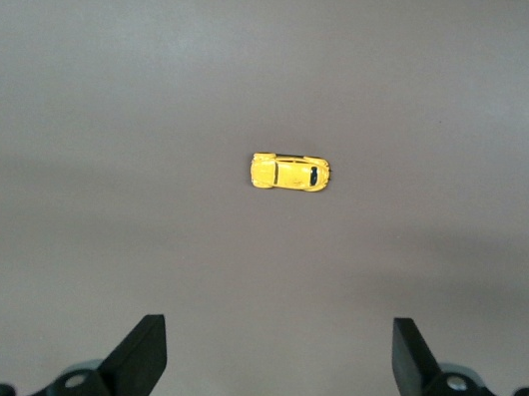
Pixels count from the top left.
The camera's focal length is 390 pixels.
- What's the minimum gripper opening that fits around the car at (290, 173)? Give it in centimeters. Leave out the unit.
= 4.3
- How long is the car at (290, 173), measured along its longest visible side? Give it in centimeters. Leave out the unit.
= 10.7
- Let me know the depth of the car at (290, 173). Give it in centimeters. Leave out the unit.
= 50.4
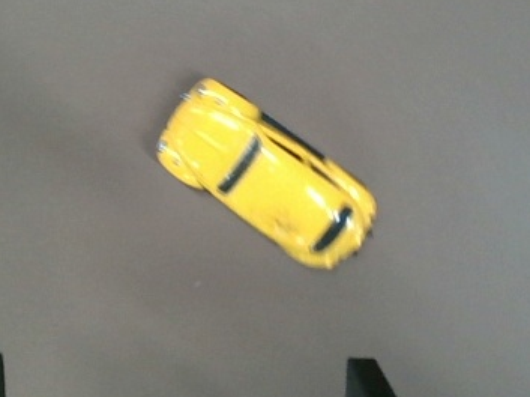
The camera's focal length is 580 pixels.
- Let me know the depth of the car at (268, 175). Give it in centimeters. Leave out the unit.
= 24.9
